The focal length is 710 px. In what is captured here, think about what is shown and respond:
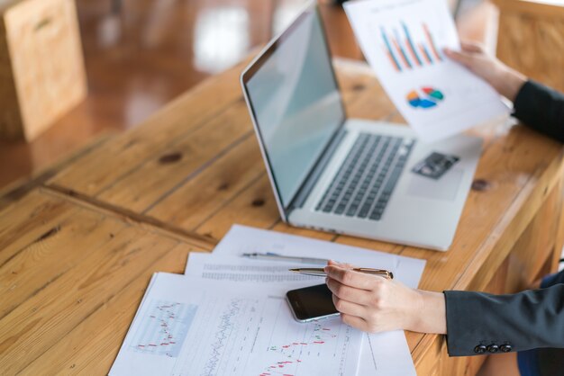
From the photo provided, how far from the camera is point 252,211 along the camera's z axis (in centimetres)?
125

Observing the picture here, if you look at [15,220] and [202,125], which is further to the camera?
[202,125]

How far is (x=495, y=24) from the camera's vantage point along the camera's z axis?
3.74 metres

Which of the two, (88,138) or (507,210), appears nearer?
(507,210)

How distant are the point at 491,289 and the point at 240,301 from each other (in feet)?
1.66

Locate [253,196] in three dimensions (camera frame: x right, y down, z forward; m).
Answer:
(-0.05, 0.02, 1.30)

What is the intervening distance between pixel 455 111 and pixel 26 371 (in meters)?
0.91

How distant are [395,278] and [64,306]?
489mm

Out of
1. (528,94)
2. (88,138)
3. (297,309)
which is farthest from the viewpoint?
(88,138)

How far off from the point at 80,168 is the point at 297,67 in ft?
1.49

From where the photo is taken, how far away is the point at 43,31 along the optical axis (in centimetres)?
274

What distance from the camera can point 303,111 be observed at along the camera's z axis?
1.34 m

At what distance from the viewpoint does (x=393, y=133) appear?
149cm

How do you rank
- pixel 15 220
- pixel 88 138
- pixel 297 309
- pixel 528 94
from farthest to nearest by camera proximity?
1. pixel 88 138
2. pixel 528 94
3. pixel 15 220
4. pixel 297 309

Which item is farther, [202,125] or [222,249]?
[202,125]

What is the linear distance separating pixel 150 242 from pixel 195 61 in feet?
7.50

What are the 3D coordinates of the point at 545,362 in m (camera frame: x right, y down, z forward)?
(0.43, 0.28, 1.16)

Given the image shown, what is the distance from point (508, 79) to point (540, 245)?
384 millimetres

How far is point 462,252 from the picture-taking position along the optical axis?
1146mm

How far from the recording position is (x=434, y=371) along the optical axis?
1.01m

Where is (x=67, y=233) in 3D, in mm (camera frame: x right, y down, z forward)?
(-353, 75, 1175)

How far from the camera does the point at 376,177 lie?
1339 millimetres

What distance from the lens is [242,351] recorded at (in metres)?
0.94
